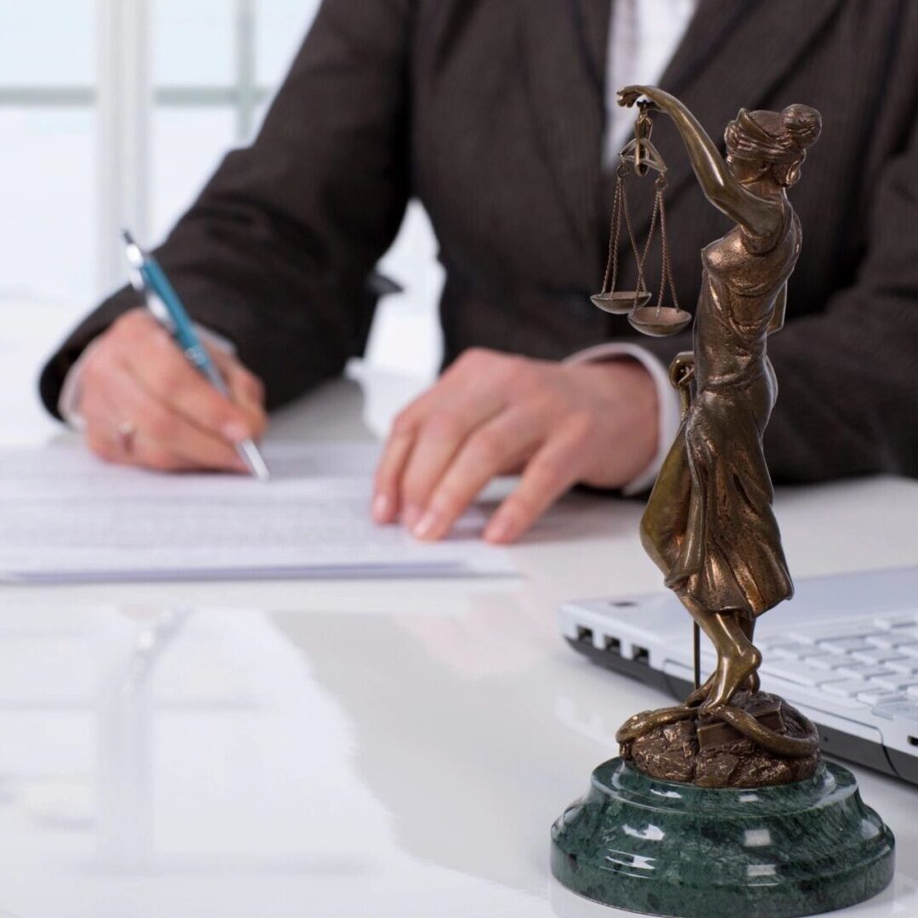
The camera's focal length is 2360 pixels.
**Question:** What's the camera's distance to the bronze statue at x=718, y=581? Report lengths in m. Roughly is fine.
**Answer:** approximately 0.94 metres

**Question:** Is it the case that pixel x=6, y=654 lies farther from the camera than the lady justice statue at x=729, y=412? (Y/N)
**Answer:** Y

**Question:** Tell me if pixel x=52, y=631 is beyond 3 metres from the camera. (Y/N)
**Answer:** N

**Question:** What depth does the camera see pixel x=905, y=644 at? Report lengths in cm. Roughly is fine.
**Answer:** approximately 111 centimetres

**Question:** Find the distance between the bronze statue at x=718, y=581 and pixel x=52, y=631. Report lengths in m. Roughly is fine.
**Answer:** approximately 0.46 metres

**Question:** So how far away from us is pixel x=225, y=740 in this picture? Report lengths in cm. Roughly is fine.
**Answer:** approximately 109 centimetres

